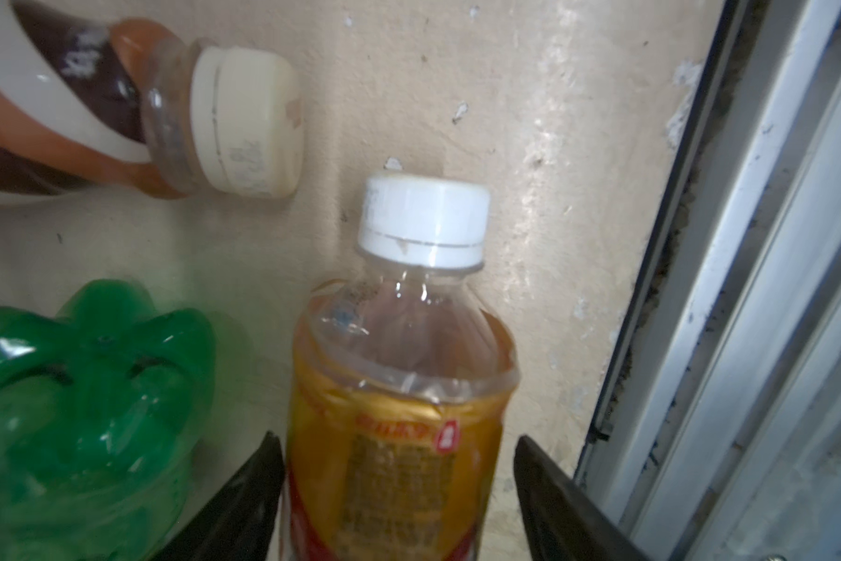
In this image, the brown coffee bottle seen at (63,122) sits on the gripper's left.
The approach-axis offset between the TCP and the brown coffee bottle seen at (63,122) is 7 millimetres.
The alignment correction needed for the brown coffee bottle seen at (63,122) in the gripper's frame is 65 millimetres to the left and 85 millimetres up.
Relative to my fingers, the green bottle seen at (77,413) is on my left.
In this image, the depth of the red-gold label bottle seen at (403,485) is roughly 63 millimetres.
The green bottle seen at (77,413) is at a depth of 74 millimetres.
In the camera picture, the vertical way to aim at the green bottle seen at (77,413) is up.
